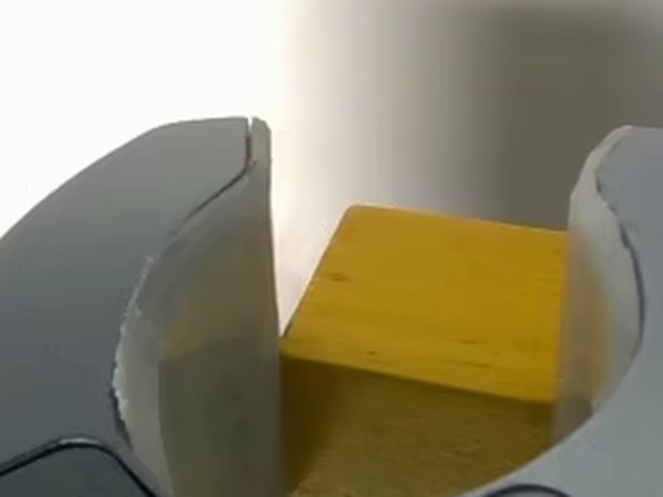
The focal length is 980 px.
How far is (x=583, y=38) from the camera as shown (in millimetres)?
226

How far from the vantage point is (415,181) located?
25.9cm

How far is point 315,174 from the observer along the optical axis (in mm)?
262

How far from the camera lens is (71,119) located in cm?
26.3

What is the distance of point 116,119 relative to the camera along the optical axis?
0.855 ft

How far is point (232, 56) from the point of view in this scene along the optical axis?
243 millimetres

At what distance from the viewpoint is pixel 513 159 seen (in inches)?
9.83

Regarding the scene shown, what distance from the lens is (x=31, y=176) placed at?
27.8 centimetres

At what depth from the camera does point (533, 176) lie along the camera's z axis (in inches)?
9.92

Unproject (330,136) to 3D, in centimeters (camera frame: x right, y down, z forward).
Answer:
(-0.1, -2.9, 25.4)
